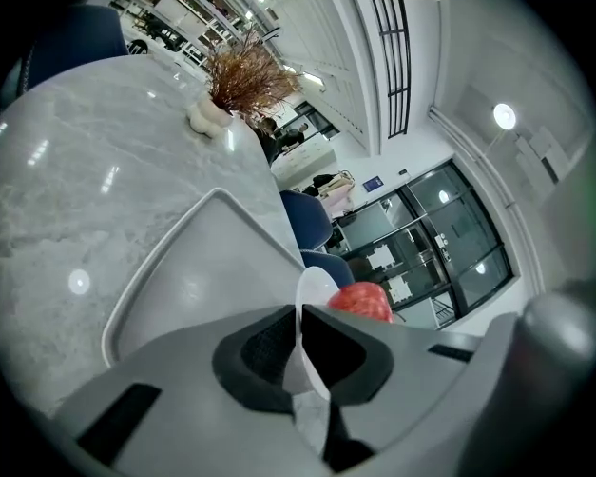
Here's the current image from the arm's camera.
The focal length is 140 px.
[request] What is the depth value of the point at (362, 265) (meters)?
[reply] approx. 3.29 meters
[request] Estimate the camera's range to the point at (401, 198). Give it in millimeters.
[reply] approx. 3058 millimeters
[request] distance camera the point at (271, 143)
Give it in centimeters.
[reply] approx. 144 centimeters
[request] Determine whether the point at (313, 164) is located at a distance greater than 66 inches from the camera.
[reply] yes
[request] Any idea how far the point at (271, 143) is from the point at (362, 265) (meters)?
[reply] approx. 3.14 meters
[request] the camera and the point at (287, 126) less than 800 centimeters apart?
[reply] yes
